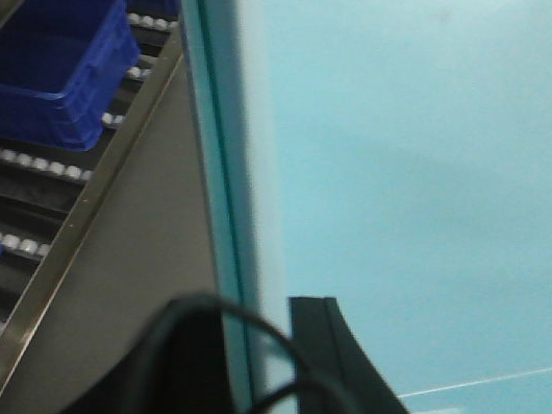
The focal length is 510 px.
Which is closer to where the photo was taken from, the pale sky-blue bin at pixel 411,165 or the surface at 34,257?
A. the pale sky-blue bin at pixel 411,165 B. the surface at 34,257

A.

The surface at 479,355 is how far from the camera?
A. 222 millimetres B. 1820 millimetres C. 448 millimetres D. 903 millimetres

A.

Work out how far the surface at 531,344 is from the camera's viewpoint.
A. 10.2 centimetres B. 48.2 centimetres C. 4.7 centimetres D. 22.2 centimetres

D.

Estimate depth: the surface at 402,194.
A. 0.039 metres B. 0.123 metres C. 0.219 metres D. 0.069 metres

C.

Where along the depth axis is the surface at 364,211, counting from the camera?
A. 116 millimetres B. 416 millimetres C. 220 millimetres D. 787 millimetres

C.

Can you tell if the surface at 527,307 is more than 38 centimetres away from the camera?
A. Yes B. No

B.

